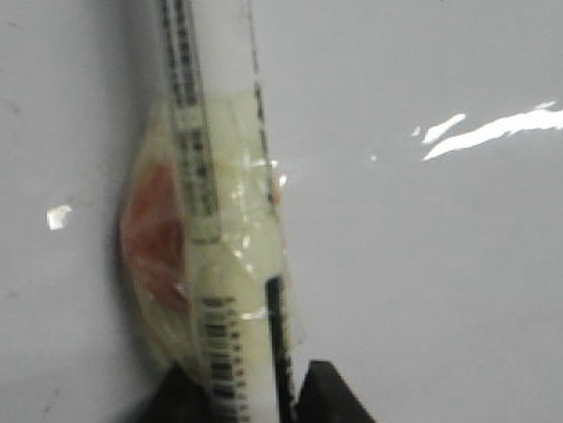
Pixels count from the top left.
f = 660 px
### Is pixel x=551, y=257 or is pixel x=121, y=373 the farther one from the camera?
pixel x=551, y=257

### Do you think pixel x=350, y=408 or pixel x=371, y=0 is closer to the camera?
pixel x=350, y=408

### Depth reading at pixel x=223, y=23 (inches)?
approximately 3.9 inches

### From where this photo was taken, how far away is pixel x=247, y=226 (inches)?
approximately 3.8 inches

